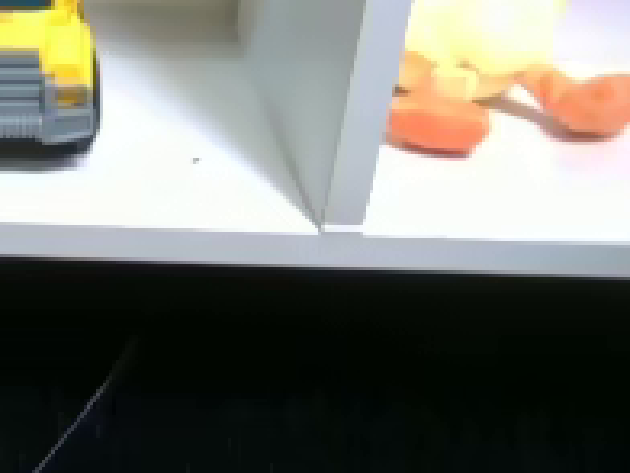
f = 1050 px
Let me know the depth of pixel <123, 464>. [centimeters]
33.8 centimeters
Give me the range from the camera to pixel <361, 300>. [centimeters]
46.4 centimeters
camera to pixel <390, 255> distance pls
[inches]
12.3 inches
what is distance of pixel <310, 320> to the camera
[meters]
0.440 meters
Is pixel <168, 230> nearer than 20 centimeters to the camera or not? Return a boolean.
false
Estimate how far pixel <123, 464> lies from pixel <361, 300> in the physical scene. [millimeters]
157 millimeters
